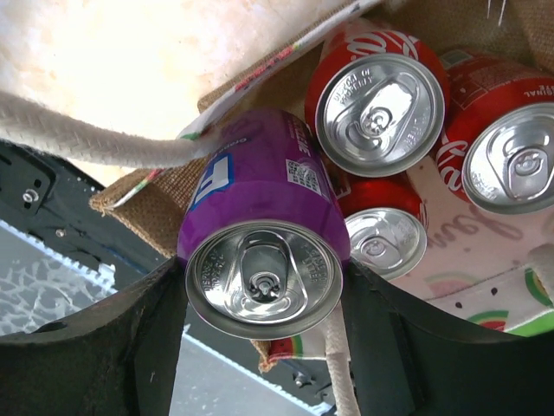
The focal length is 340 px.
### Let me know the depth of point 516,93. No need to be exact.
6 inches

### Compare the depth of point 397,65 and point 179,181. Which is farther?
point 179,181

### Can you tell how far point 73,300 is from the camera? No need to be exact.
17 inches

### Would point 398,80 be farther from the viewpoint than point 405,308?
yes

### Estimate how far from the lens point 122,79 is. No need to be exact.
11 inches

